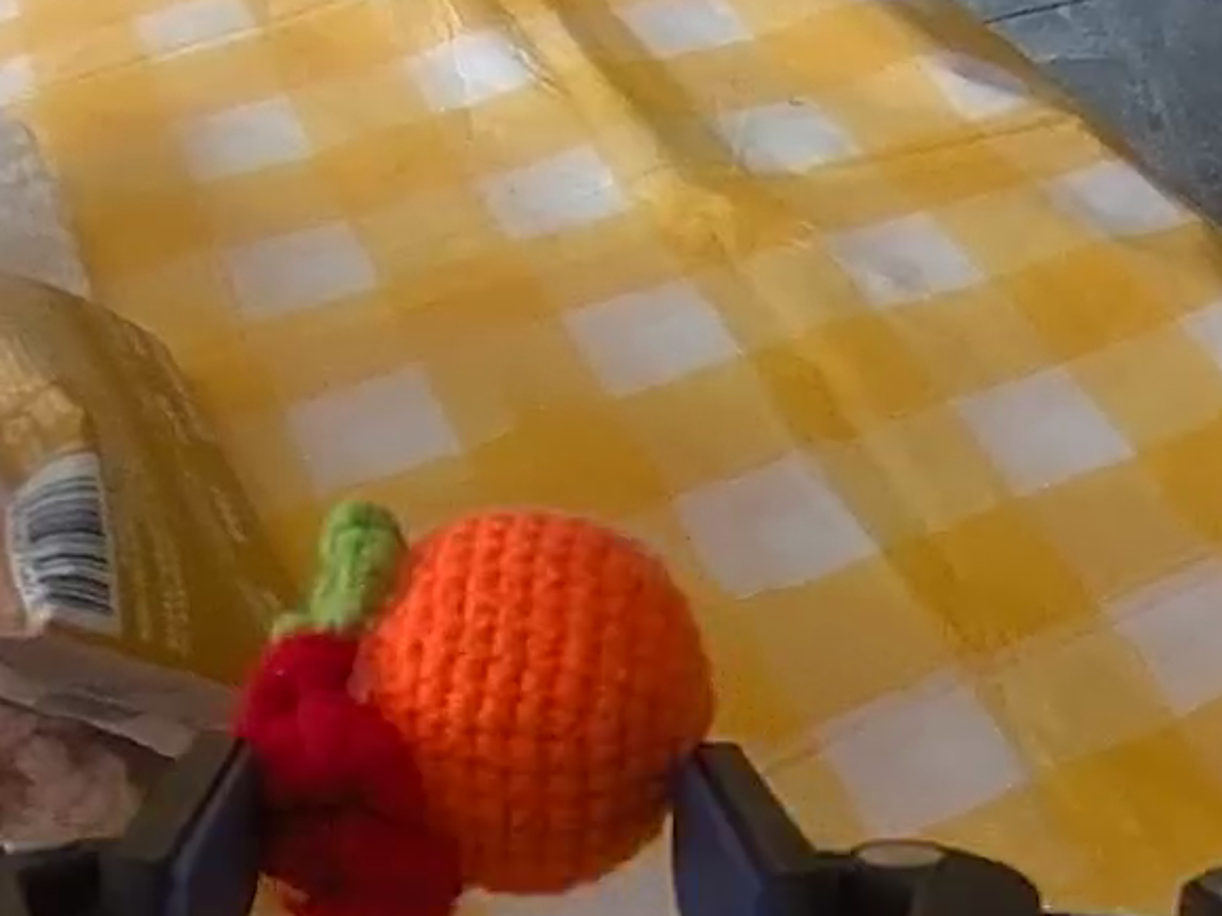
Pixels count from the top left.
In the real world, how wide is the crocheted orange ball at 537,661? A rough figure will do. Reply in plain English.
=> Close to 28 millimetres.
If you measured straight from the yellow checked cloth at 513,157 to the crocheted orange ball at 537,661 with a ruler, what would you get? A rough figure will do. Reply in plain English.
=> It comes to 249 millimetres.
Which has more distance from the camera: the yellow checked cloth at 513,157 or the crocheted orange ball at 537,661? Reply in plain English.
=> It would be the yellow checked cloth.
